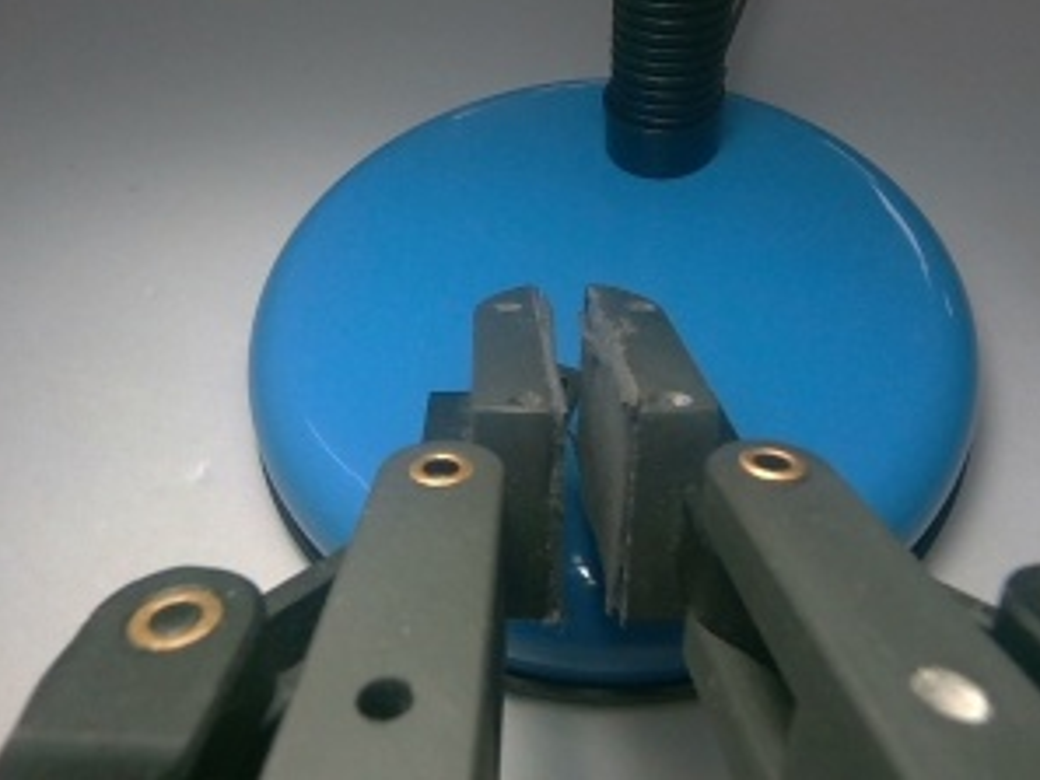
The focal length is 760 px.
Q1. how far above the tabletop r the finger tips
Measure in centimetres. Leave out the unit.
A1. 3.6

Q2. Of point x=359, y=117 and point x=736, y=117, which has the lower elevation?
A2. point x=359, y=117

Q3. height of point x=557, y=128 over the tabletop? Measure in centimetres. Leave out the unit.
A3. 2.6

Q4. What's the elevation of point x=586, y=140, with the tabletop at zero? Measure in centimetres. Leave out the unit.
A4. 2.6

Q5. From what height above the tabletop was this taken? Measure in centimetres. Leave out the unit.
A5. 13.0

